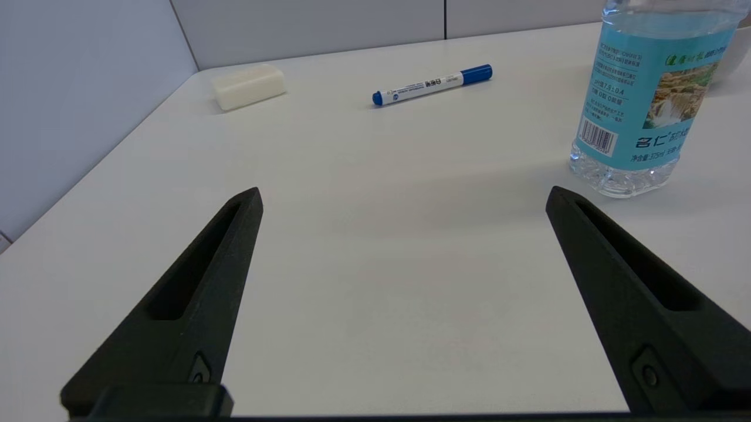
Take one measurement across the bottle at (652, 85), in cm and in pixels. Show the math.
Real span ≈ 6.6 cm
Edge pixels: (595, 58), (698, 108)
Apparent span = √((698 − 595)² + (108 − 58)²) = 114 px
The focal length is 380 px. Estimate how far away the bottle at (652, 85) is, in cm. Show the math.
Depth = focal length × real span ÷ apparent span = 380 × 6.6 ÷ 114 = 22.0 cm
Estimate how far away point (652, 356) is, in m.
0.074
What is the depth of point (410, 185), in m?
0.301
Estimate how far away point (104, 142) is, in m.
0.414
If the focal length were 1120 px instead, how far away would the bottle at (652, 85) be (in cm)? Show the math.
Depth = focal length × real span ÷ apparent span = 1120 × 6.6 ÷ 114 = 64.8 cm
